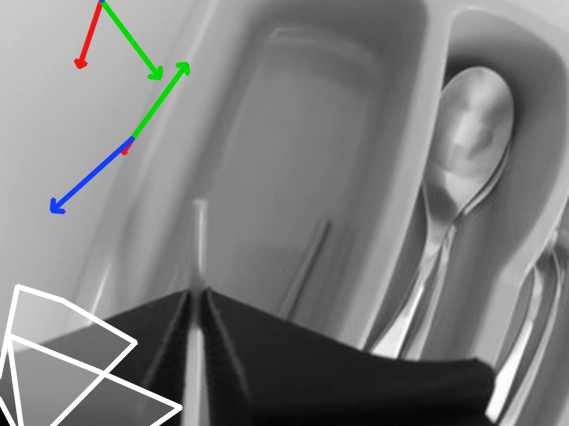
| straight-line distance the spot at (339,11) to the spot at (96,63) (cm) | 12.8 |
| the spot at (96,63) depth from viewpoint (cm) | 19.4 |
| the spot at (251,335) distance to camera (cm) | 6.6 |
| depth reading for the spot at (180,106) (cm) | 13.6 |
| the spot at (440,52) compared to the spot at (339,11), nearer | spot at (440,52) |
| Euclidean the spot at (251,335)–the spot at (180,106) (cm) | 9.5 |
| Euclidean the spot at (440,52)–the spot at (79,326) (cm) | 15.7 |
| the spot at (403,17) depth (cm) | 14.6 |
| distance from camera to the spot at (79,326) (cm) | 12.4 |
